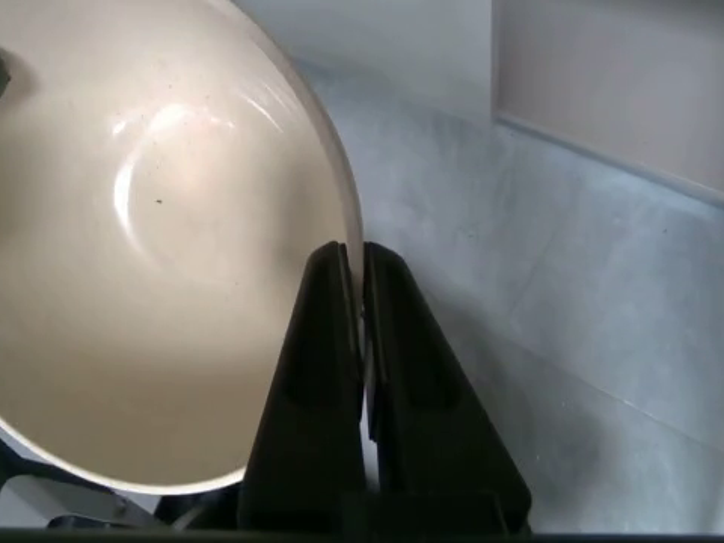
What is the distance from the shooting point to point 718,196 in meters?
0.531

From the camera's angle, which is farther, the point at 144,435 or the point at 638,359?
the point at 638,359

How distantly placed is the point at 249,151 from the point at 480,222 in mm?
578

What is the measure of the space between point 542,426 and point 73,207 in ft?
2.116

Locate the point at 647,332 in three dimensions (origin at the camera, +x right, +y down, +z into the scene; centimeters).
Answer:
(35.2, 7.6, 64.3)

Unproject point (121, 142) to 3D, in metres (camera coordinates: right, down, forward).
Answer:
(-0.088, -0.047, 0.173)

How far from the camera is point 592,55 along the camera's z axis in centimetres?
55.2

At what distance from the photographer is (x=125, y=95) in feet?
0.533

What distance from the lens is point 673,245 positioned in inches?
25.26

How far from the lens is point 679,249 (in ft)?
2.097

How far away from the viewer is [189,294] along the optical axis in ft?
0.609

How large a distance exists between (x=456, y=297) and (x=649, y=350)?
0.241 metres

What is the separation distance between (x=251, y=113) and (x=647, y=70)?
528mm

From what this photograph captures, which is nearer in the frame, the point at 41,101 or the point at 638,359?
the point at 41,101

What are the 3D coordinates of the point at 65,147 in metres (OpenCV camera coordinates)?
(-0.106, -0.045, 0.167)

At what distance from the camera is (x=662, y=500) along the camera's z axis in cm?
63.5

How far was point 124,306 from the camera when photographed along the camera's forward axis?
0.595 feet

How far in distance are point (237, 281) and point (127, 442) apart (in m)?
0.066

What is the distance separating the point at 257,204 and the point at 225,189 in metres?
0.014

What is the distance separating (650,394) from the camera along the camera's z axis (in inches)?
25.20

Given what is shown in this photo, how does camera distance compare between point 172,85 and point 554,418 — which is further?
point 554,418
